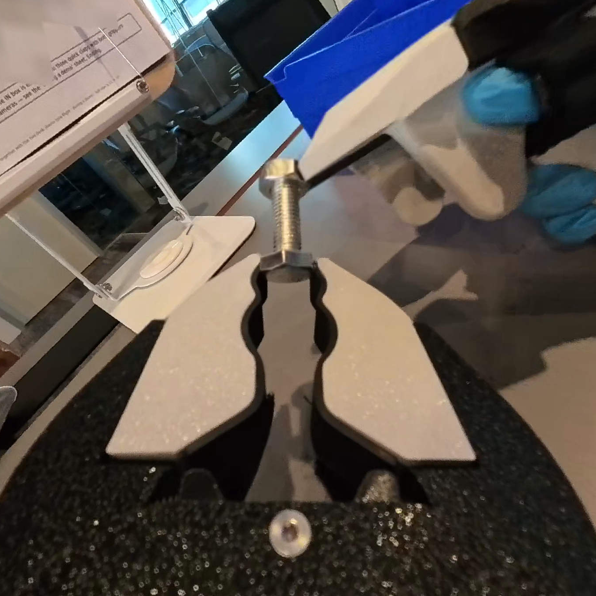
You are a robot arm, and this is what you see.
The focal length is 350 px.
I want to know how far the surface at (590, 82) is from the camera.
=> 10.7 cm
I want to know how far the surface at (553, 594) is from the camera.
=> 4.7 cm
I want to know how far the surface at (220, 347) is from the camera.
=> 8.6 cm
